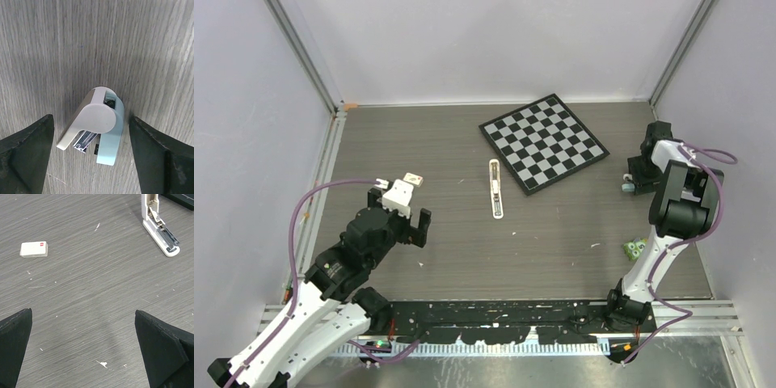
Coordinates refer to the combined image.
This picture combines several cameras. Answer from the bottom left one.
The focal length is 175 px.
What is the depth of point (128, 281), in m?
0.36
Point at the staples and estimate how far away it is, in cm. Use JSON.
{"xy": [34, 249], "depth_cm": 38.0}
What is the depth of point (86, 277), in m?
0.37
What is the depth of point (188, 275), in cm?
34.8
